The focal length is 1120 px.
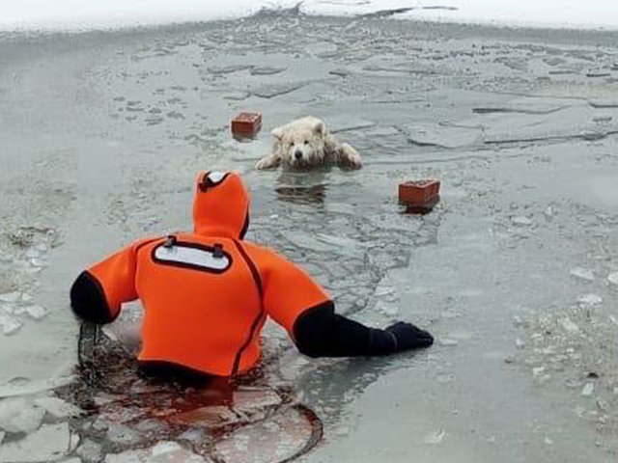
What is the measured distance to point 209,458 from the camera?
158 inches

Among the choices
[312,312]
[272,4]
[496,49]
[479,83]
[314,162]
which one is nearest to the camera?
[312,312]

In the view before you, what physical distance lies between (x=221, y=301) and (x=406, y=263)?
67.7 inches

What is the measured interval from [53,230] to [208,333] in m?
2.30

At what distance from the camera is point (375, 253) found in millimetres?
6176

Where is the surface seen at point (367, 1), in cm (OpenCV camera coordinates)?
(87, -343, 1662)

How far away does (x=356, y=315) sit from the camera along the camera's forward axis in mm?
5324

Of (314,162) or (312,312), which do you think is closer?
(312,312)

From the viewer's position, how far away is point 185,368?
14.9 ft

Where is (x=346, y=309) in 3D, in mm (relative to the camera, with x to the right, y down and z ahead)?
(180, 376, 5391)

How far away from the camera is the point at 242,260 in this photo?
4570 millimetres

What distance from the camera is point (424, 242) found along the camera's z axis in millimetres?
6363

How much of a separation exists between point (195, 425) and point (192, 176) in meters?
3.68

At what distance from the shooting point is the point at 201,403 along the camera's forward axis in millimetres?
4457

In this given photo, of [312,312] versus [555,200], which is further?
[555,200]

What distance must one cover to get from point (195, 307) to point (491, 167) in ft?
13.0

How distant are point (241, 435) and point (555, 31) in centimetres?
1099

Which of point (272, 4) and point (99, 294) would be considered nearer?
point (99, 294)

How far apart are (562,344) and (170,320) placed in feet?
5.69

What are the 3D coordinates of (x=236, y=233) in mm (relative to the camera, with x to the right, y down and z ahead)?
(-310, 10, 4746)

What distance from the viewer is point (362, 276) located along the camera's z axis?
5.82 metres

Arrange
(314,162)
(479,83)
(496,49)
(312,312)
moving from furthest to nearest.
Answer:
1. (496,49)
2. (479,83)
3. (314,162)
4. (312,312)

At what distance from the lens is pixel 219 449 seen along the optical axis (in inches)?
161
